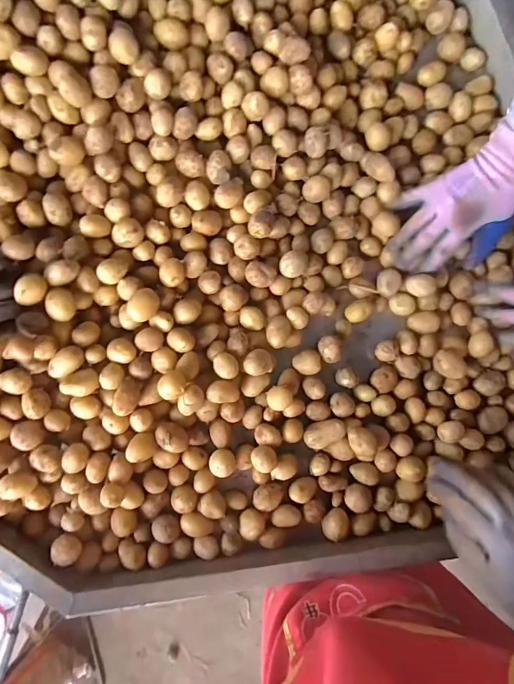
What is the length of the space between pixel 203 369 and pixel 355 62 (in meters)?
0.480

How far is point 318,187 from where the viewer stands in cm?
51.0

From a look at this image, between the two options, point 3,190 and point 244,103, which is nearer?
point 3,190

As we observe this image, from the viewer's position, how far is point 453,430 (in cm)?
50.6

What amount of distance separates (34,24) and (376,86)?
430 millimetres

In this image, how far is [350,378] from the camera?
1.679 feet

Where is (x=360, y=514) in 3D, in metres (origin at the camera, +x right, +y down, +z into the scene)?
(0.129, 0.217, 0.497)

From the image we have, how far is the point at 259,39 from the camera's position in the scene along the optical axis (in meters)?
0.502

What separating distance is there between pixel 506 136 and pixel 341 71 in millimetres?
236

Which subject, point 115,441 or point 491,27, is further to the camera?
point 491,27

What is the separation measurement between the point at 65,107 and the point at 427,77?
0.490 metres

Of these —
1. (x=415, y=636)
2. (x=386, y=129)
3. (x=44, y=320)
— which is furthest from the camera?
(x=386, y=129)

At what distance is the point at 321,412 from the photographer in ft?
1.672

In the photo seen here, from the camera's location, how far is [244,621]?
118.3 centimetres

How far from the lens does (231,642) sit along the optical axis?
1178mm

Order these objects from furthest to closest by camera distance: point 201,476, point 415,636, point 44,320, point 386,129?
1. point 386,129
2. point 201,476
3. point 44,320
4. point 415,636

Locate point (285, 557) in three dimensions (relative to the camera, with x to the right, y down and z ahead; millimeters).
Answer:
(35, 269, 486)

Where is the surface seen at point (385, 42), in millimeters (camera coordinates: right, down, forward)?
(177, -417, 550)

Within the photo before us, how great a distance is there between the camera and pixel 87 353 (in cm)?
45.4

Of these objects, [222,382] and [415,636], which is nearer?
[415,636]

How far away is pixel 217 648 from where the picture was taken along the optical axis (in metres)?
1.177

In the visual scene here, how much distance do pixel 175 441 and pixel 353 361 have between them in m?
0.268

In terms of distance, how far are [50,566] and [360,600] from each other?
425 millimetres
